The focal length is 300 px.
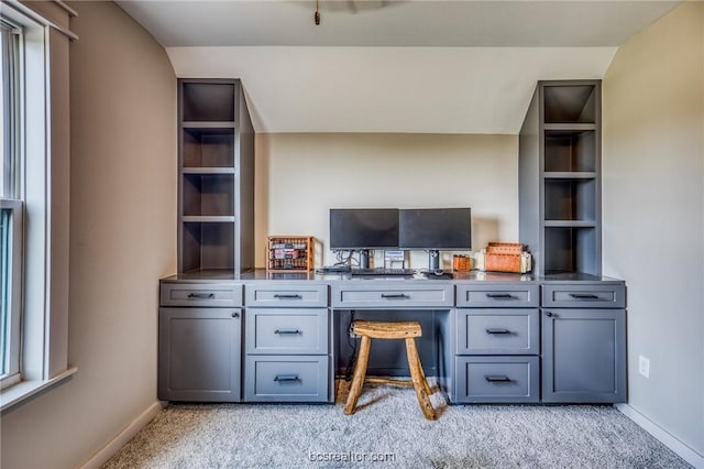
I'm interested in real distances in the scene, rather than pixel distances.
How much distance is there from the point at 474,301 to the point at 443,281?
245mm

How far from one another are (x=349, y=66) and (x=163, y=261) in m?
1.91

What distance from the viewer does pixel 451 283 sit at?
2045 mm

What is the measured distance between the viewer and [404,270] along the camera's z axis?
2.49m

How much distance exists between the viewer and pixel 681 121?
1.66 meters

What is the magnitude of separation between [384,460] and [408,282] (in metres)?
1.01

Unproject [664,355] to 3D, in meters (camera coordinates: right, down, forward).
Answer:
(1.81, 0.70, 1.75)

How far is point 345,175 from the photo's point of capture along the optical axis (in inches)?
104

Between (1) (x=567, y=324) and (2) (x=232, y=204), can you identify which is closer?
(1) (x=567, y=324)

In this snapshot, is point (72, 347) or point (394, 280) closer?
point (72, 347)

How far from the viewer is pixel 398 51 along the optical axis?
211 centimetres

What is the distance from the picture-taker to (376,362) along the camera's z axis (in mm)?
2541

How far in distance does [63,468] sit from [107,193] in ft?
4.33

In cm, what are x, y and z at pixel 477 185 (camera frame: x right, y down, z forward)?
(110, -43, 263)

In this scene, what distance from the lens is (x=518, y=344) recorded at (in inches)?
80.0

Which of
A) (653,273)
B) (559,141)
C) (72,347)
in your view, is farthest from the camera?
(559,141)

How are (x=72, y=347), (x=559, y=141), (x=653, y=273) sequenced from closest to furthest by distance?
(x=72, y=347)
(x=653, y=273)
(x=559, y=141)

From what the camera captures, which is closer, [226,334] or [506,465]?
[506,465]

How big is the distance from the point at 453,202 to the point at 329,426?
1.95m

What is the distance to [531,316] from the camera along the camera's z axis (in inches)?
80.0

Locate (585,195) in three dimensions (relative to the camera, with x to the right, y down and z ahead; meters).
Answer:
(1.81, -0.30, 2.35)

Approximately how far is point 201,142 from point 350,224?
1441 millimetres

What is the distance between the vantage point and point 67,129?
1399 millimetres
